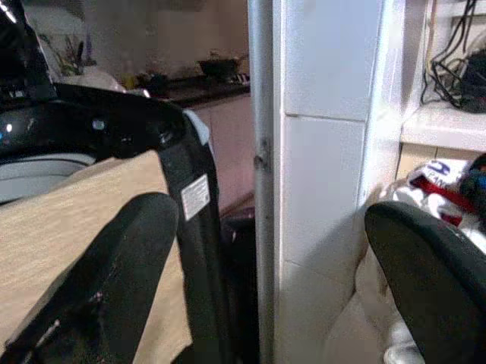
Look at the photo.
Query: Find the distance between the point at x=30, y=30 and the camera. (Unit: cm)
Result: 56.1 centimetres
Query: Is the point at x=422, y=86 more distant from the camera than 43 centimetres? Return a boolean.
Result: True
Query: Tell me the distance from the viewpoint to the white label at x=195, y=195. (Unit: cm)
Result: 41.8 centimetres
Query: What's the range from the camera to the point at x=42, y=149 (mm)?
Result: 567 millimetres
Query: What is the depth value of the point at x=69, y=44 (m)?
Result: 1.124 metres
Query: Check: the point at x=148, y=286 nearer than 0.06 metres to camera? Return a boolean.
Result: False
